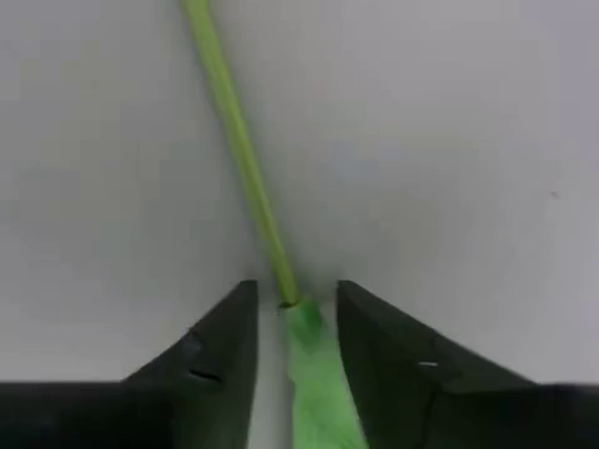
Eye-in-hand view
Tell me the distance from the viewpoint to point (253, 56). Approx. 3.3 inches.
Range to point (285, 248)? Approx. 4.1 inches.
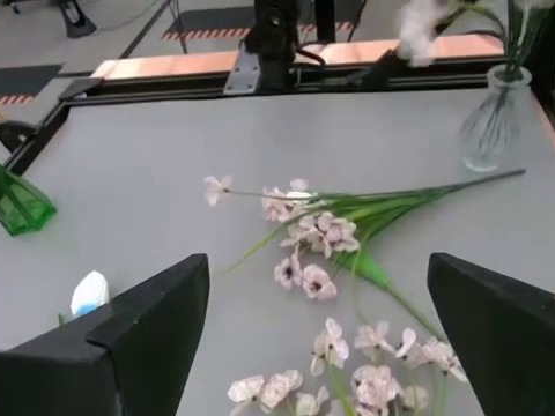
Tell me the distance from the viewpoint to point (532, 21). Approx. 13.2 inches.
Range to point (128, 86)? Approx. 26.5 inches.
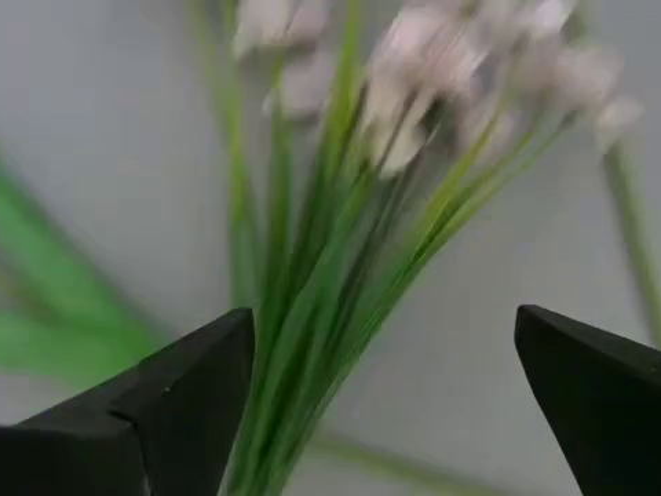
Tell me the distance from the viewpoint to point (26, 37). Approx. 5.8 inches.
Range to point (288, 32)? Approx. 5.9 inches.
